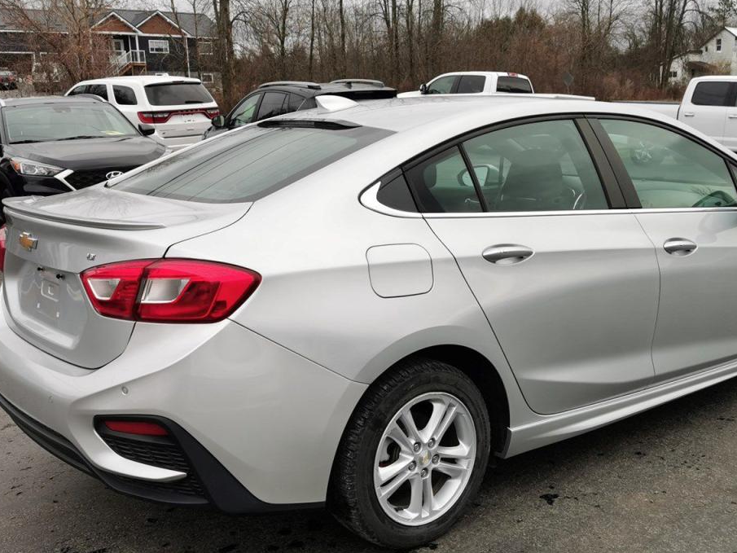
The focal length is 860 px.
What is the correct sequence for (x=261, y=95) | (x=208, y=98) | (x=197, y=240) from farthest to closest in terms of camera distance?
(x=208, y=98) → (x=261, y=95) → (x=197, y=240)

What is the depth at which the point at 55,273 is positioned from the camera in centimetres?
301

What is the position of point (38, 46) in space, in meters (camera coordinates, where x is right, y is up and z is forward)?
(-12.27, 8.52, 32.90)

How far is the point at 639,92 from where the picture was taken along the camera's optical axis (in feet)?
162

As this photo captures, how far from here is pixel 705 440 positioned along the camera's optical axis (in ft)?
13.4

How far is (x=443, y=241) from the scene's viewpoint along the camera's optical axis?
10.0 ft

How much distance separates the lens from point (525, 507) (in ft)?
11.3

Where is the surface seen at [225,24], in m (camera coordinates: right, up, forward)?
(-5.68, 10.03, 35.13)

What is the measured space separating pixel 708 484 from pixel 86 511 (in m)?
2.60

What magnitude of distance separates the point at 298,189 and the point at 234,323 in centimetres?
61

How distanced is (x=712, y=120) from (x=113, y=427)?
56.4 ft

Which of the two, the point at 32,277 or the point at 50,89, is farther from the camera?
the point at 50,89

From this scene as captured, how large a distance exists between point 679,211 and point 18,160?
7.48m

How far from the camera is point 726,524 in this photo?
10.6 ft

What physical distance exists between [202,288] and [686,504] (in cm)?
216

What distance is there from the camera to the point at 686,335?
390 cm

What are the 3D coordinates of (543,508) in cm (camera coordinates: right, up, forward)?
(71, -94, 342)

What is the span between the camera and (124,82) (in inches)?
660

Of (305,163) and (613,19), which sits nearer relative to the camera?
(305,163)

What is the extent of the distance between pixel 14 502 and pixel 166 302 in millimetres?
1580

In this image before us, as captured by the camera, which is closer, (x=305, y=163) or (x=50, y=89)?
(x=305, y=163)

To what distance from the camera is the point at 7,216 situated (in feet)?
11.6

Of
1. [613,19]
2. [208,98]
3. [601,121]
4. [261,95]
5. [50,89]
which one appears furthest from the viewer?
[613,19]
